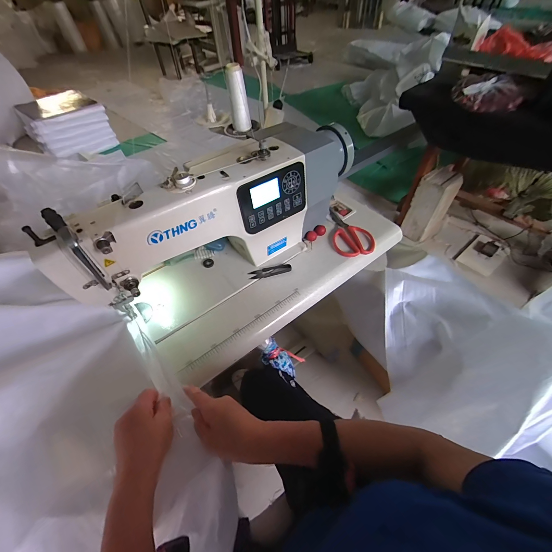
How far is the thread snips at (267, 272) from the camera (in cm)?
61.3
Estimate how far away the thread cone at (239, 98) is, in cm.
80.3
